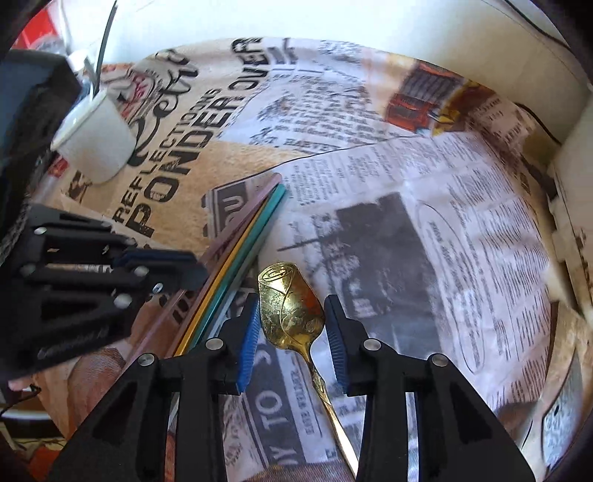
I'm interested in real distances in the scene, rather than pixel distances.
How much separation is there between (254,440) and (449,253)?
0.600ft

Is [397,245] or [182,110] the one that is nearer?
[397,245]

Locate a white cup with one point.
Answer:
(96,140)

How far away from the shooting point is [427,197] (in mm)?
155

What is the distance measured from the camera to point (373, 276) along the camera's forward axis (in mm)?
136

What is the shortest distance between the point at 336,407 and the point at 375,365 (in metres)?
0.068

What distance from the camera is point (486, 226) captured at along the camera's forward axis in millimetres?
140

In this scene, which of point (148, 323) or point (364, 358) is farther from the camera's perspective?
point (148, 323)

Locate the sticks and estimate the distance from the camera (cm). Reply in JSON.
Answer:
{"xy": [244, 237], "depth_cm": 14.8}

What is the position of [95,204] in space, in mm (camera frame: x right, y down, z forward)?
(-229, -48, 194)

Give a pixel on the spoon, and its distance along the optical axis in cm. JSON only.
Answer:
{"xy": [291, 307], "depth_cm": 11.5}

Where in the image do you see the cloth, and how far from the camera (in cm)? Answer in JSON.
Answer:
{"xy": [370, 111], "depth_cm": 19.8}

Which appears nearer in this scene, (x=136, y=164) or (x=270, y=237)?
(x=270, y=237)

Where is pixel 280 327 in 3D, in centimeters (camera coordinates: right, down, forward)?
(-0.5, 4.2, 11.3)

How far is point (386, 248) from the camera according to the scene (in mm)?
142

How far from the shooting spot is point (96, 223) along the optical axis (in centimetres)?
11.0

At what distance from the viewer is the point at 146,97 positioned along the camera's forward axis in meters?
0.279

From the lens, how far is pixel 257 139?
0.635ft

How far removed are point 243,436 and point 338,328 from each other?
0.101 metres

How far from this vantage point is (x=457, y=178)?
15.9 cm

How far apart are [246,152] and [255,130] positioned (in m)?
0.031
